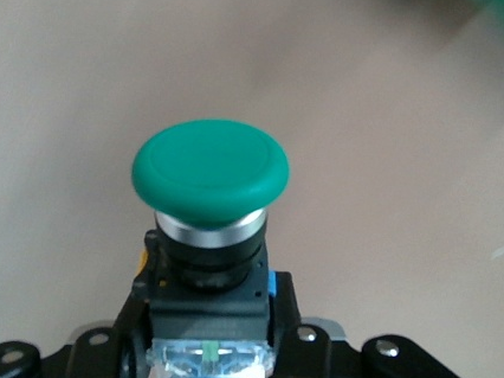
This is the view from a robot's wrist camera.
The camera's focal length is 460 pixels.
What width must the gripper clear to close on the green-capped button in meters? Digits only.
0.036

